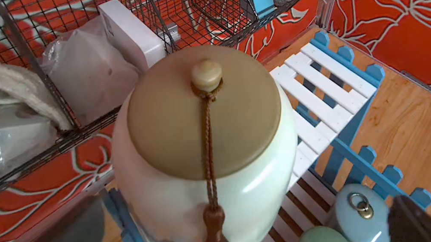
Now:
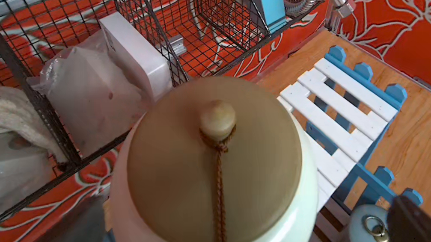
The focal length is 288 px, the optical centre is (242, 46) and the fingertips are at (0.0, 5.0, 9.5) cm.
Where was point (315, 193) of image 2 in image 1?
[294, 146]
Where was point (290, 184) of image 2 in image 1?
[270, 127]
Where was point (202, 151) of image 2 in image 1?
[193, 101]
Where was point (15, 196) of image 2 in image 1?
[22, 158]
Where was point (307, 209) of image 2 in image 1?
[285, 158]
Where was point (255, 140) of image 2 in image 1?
[240, 93]
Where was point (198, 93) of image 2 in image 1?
[189, 55]
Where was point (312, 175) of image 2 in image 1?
[292, 132]
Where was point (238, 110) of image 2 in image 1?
[224, 68]
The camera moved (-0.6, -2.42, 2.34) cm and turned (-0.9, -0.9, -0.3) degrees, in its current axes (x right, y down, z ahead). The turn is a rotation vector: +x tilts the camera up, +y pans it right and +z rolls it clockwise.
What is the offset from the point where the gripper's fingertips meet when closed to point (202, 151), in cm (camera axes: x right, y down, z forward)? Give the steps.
In image 1: (193, 101)
Lens distortion: small
Without the rotation = (193, 101) rotated by (0.9, 0.9, 0.3) degrees = (198, 96)
Shift in y = 96 - 151 = -55 px
Pixels from centre = 96 - 46 = 50 px
Depth = (focal length × move down - pixels from centre × move ahead) / shift = (288 × (-2.42) - 50 × 2.34) / (-55) = (-696.96 - 117) / (-55) = -813.96 / (-55) = 14.8 cm
Right of the camera ≈ -2.1 cm
Down from the camera ≈ 5.1 cm
Offset = (right, down, depth) - fingertips = (-2.1, 5.1, 14.8) - (0.0, 5.0, 9.5) = (-2.1, 0.1, 5.3) cm
If I closed now, would that point be between the fingertips? no
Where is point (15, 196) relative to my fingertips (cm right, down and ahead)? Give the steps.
In image 1: (22, 158)
Lens distortion: small
Without the rotation = (22, 158) rotated by (0.9, 0.9, 0.3) degrees = (30, 150)
Shift in y = 150 - 196 = -46 px
Pixels from centre = 150 - 46 = 104 px
Depth = (focal length × move down - pixels from centre × move ahead) / shift = (288 × (-2.42) - 104 × 2.34) / (-46) = (-696.96 - 243.36) / (-46) = -940.32 / (-46) = 20.4 cm
Right of the camera ≈ -16.2 cm
Down from the camera ≈ 10.0 cm
Offset = (right, down, depth) - fingertips = (-16.2, 10.0, 20.4) - (0.0, 5.0, 9.5) = (-16.2, 5.0, 10.9) cm
If I closed now, would that point be between the fingertips? no
